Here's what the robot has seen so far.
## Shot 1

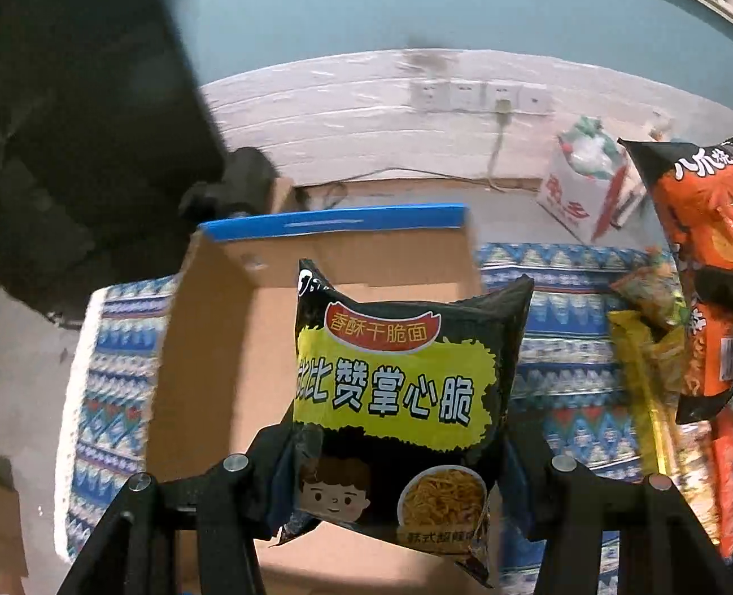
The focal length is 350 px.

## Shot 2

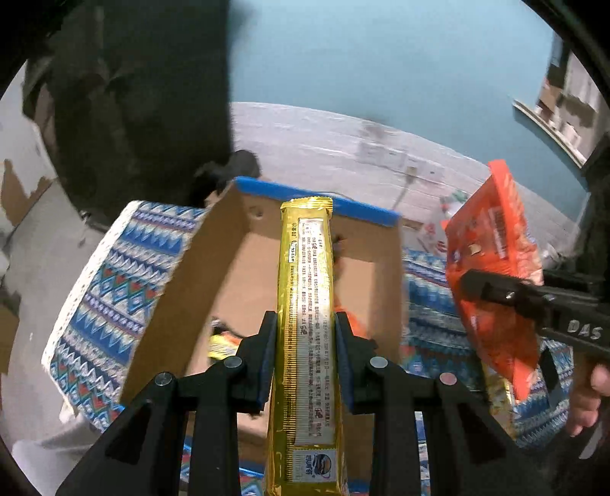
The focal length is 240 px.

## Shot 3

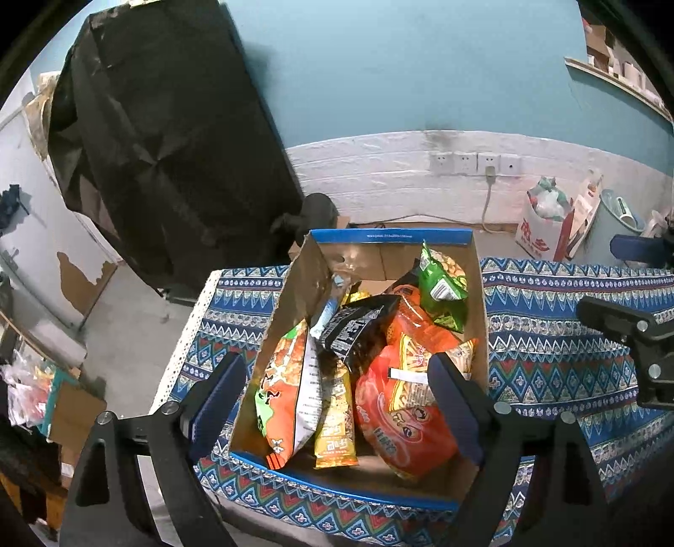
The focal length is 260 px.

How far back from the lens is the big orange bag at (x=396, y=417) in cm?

23.3 centimetres

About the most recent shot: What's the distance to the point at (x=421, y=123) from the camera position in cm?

67.5 centimetres

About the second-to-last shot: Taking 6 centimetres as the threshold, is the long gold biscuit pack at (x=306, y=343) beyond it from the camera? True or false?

True

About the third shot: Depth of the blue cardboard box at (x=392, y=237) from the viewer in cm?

33.2 centimetres

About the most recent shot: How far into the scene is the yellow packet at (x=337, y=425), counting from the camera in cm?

23.9 centimetres

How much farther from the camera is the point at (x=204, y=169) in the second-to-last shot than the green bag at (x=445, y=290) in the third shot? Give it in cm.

47.6 centimetres

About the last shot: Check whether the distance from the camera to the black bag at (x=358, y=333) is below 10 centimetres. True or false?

False

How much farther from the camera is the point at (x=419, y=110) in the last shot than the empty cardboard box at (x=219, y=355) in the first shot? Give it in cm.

34.0 centimetres

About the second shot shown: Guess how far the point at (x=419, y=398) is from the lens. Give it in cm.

6.2 centimetres

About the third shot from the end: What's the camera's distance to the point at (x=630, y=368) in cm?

26.0 centimetres

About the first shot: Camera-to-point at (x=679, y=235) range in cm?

12.2 centimetres

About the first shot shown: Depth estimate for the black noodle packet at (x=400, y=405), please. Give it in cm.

8.3 centimetres

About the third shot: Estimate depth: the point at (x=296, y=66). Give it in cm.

59.0 centimetres

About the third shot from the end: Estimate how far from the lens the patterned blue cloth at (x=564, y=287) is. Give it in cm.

31.9 centimetres

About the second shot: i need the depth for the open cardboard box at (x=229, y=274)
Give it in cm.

33.5 centimetres

